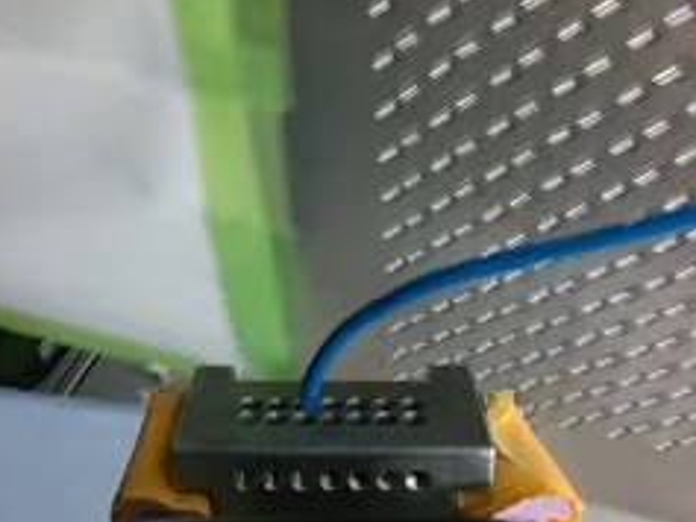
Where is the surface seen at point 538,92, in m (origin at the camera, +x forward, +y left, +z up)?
(0.289, -0.061, 0.054)

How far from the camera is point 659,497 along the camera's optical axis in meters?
0.425

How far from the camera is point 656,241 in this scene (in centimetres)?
31.7

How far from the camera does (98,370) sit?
3.535 feet

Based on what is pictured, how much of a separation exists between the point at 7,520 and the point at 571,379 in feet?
1.327

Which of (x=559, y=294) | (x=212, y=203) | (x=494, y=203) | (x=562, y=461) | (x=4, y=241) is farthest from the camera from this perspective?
(x=4, y=241)

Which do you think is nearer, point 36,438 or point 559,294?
point 559,294

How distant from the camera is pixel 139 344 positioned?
50.3 cm

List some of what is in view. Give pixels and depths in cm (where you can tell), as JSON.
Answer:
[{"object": "bench", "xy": [641, 74], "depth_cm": 27.3}, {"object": "blue cable", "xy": [603, 236]}]

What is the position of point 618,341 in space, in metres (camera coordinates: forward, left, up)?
(0.358, -0.108, -0.033)

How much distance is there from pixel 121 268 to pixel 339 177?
0.510 feet

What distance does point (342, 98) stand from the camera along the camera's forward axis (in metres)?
0.318

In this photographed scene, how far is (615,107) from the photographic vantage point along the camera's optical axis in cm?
28.4

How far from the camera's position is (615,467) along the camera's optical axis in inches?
16.48

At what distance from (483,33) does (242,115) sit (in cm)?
10.3

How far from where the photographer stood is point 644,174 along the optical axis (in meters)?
0.299

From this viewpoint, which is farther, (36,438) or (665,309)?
(36,438)

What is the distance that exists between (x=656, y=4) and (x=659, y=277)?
109 millimetres
